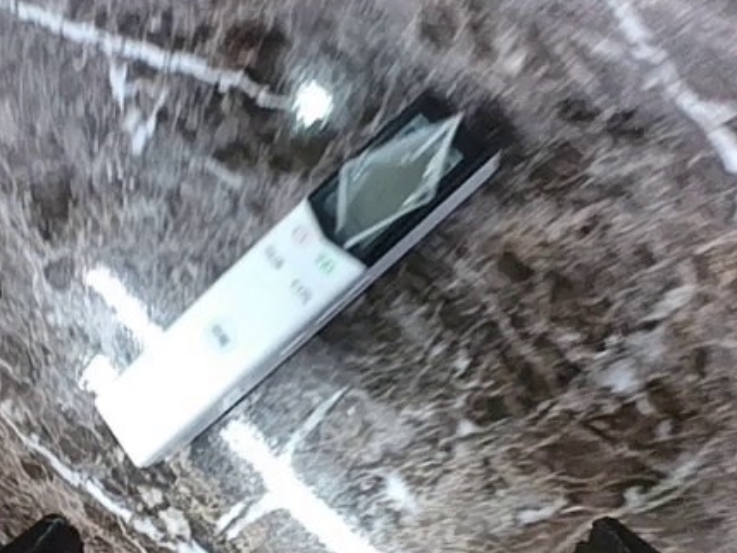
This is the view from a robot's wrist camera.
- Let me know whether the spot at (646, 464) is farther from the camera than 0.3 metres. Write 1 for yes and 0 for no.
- 0
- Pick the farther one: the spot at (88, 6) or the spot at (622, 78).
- the spot at (88, 6)
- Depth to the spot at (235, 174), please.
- 0.206 metres
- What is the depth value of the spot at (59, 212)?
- 0.221 metres
